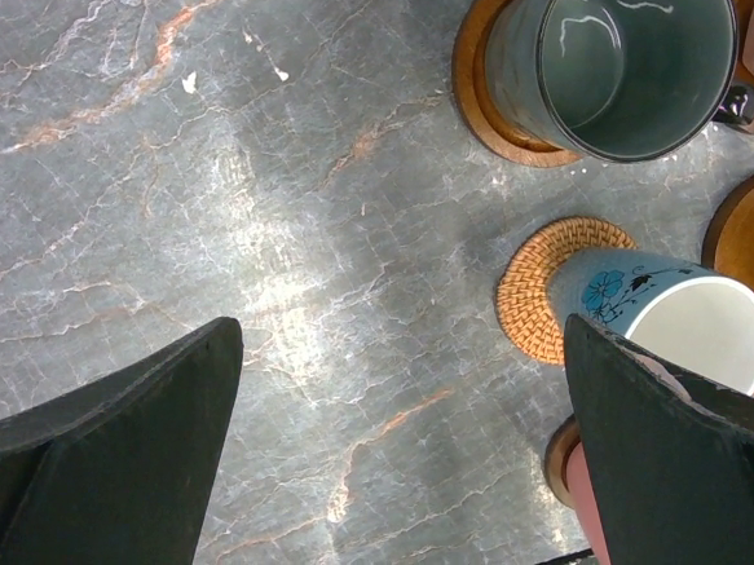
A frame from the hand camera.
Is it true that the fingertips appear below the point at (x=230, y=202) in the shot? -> Yes.
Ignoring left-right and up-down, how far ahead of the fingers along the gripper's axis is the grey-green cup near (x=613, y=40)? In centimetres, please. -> 20.3 centimetres.
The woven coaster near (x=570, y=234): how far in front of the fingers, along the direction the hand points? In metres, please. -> 0.149 metres.
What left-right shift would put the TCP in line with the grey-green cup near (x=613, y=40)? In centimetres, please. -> 11.6 centimetres to the right.
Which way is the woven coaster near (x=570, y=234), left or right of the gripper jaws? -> Right.
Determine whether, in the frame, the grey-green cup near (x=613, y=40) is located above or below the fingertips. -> Above.
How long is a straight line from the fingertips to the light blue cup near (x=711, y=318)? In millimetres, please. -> 196 millimetres.
